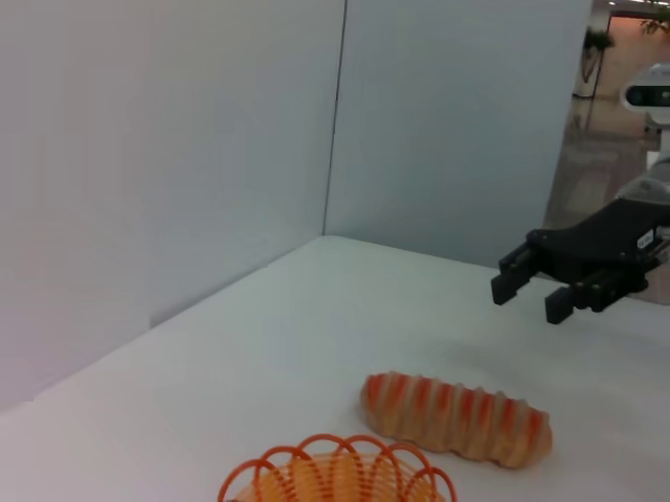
How far does the surface at column 214, row 464 lie from the point of view of this shot in mm? Digits only.
434
the depth at the basket at column 333, row 474 in mm? Digits only.
385
How far does the camera sit from the bread at column 458, row 419 in mm? Digits only.
453
Let me check the distance from the bread at column 458, row 419 to the basket at column 333, row 474. In mm, please. Digits only.
113
Estimate depth: the surface at column 70, row 260. In mm, please. Digits only.
501
Estimate the distance between the camera and the surface at column 632, row 305. In mm, please. Digits only.
768
